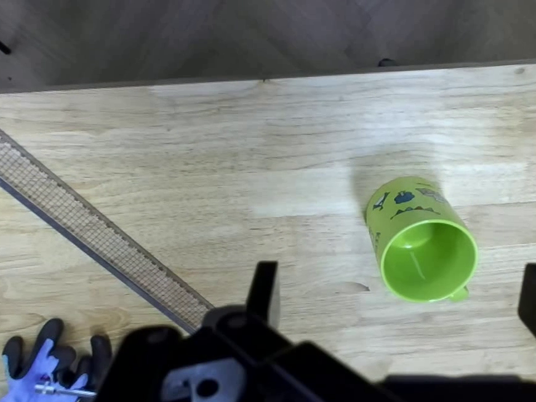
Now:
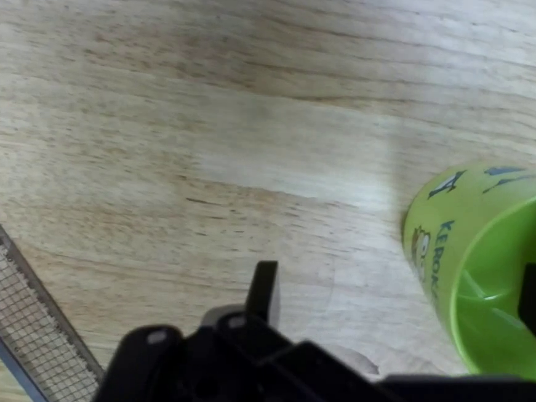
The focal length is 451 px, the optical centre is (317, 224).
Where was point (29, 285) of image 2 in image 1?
[180, 286]
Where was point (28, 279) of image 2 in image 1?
[179, 283]
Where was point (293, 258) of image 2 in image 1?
[311, 245]
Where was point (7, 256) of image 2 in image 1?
[166, 275]
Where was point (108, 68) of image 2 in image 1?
[195, 176]
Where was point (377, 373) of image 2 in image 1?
[368, 290]
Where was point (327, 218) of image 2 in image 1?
[324, 223]
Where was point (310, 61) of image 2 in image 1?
[298, 150]
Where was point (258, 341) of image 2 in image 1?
on the gripper
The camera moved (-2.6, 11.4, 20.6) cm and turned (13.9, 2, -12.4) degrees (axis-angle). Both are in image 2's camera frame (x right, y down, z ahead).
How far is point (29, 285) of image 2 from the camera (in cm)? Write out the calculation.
In image 1: (180, 286)
Lens distortion: small
Without the rotation = (180, 286) rotated by (-13.9, -2, 12.4) degrees = (131, 368)
Shift in x = 131 − 29 = 102 px
Pixels from centre = 131 − 317 = -186 px
Depth = (focal length × move right − pixels from centre × move ahead) ÷ shift = (451 × (-2.6) − (-186) × 20.6) ÷ 102 = (-1172.6 − (-3831.6)) ÷ 102 = 2659 ÷ 102 = 26.1 cm
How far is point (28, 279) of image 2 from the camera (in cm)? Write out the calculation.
In image 1: (179, 283)
Lens distortion: small
Without the rotation = (179, 283) rotated by (-13.9, -2, 12.4) degrees = (131, 365)
Shift in x = 131 − 28 = 103 px
Pixels from centre = 131 − 317 = -186 px
Depth = (focal length × move right − pixels from centre × move ahead) ÷ shift = (451 × (-2.6) − (-186) × 20.6) ÷ 103 = (-1172.6 − (-3831.6)) ÷ 103 = 2659 ÷ 103 = 25.8 cm
